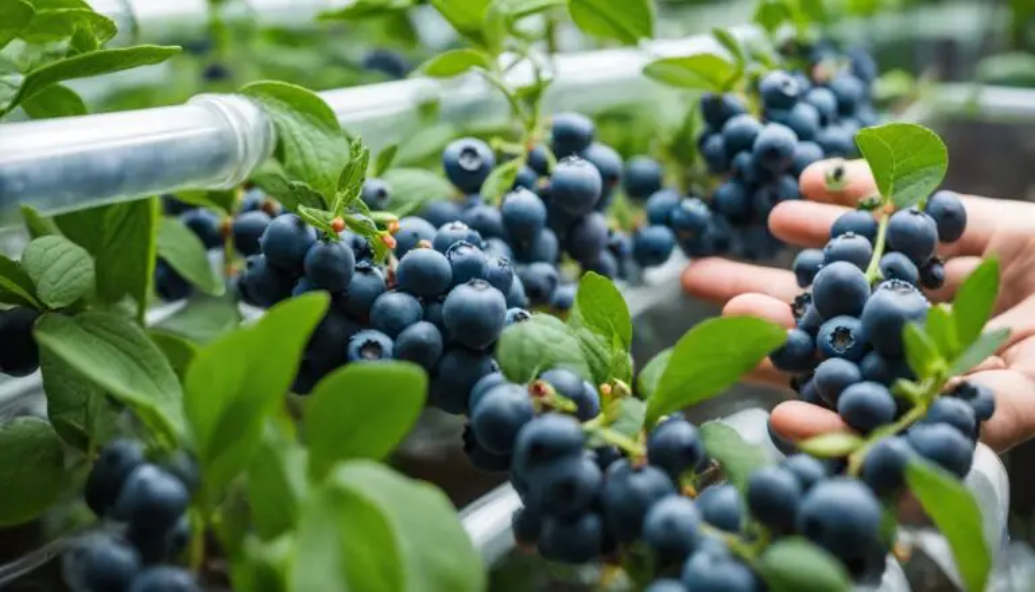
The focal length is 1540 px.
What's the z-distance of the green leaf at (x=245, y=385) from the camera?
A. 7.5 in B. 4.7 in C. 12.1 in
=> C
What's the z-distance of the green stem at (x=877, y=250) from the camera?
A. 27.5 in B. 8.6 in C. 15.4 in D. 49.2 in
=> C
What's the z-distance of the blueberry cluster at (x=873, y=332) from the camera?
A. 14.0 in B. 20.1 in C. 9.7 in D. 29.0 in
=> A
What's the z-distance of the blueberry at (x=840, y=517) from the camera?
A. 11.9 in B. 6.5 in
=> A
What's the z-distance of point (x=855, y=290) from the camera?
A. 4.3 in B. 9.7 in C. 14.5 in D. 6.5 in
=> C
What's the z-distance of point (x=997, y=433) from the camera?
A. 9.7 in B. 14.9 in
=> B
